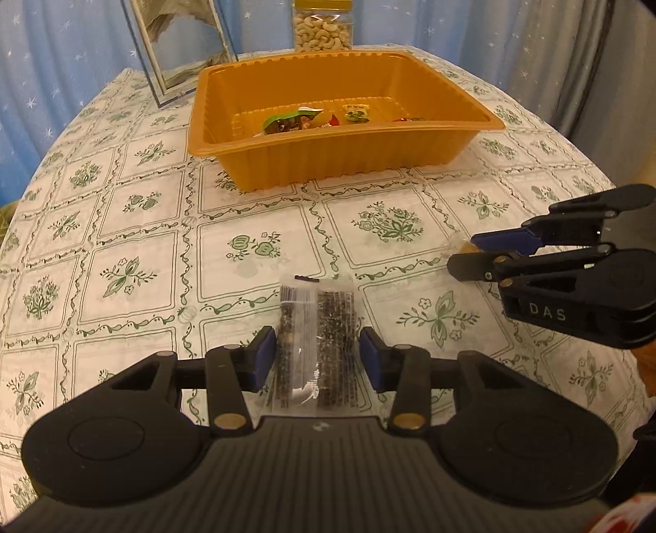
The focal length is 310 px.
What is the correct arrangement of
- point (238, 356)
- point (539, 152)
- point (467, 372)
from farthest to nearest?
1. point (539, 152)
2. point (238, 356)
3. point (467, 372)

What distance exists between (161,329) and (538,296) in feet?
0.668

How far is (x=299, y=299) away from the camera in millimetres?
156

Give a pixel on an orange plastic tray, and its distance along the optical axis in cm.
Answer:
[345,160], 24.0 cm

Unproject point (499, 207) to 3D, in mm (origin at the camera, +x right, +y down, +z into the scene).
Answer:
(163, -47, 242)

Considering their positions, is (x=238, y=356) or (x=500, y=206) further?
(x=500, y=206)

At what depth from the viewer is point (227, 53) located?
0.409 metres

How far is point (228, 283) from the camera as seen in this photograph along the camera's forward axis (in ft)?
0.628

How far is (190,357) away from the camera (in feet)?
0.521

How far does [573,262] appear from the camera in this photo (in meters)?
0.105

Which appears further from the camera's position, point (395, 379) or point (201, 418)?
point (201, 418)

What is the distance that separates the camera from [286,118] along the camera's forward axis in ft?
0.873

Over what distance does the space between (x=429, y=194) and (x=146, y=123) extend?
1.218 feet

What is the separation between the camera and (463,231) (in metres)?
0.222

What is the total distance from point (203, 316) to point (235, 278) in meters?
0.033

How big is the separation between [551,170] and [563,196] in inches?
2.02

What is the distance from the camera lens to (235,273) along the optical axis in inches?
7.73

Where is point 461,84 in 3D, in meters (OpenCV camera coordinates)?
(0.253, -0.316, 0.444)
